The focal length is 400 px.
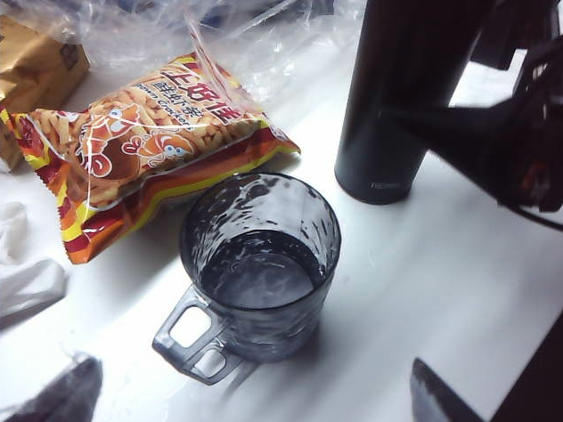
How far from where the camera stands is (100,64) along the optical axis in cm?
39.6

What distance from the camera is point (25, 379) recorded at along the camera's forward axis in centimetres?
24.4

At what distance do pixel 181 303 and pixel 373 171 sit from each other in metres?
0.169

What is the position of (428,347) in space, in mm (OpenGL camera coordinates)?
(95, -88, -258)

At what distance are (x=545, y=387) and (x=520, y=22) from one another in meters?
0.220

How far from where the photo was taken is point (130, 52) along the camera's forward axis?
374mm

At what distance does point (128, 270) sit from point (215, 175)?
0.294ft

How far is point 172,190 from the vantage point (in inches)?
11.17

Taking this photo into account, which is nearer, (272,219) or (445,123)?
(445,123)

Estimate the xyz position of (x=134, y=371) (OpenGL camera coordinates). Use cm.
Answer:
(-8.9, -9.7, -24.7)

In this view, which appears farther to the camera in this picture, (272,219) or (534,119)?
(272,219)

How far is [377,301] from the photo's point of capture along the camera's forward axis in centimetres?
27.5

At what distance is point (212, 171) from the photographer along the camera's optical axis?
11.62 inches

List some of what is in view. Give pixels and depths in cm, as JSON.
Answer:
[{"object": "cup", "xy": [260, 265], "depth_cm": 27.3}, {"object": "snack bag", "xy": [150, 149], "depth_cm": 26.2}]

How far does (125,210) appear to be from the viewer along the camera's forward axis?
0.254 meters

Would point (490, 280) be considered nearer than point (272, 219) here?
No

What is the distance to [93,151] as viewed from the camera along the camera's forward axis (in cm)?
25.3

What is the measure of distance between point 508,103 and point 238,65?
0.901 ft
